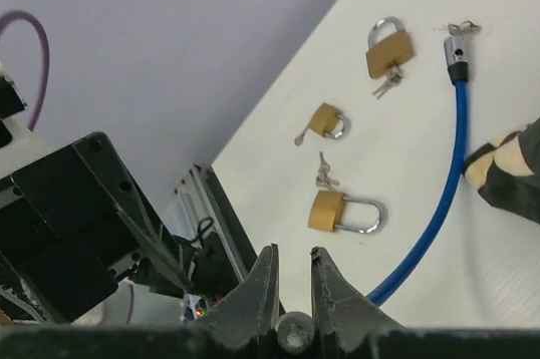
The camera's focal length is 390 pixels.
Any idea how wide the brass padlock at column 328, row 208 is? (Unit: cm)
4.7 centimetres
